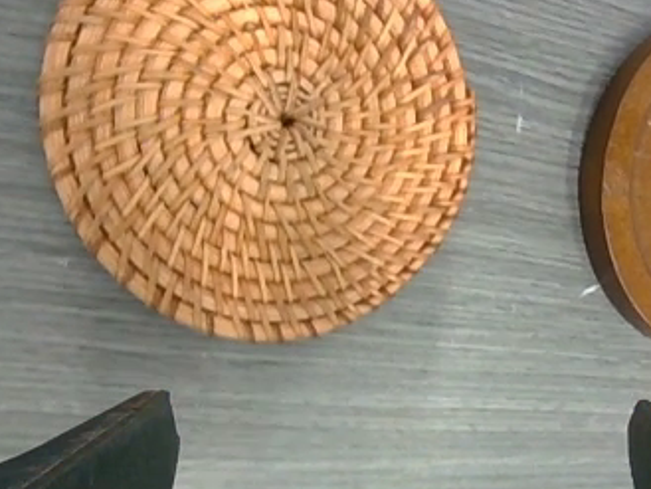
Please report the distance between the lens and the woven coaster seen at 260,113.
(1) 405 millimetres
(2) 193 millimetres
2
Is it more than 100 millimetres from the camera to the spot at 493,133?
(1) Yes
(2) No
1
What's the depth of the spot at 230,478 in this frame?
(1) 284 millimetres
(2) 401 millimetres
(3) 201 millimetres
3
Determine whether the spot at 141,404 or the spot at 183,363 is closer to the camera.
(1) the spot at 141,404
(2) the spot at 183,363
1
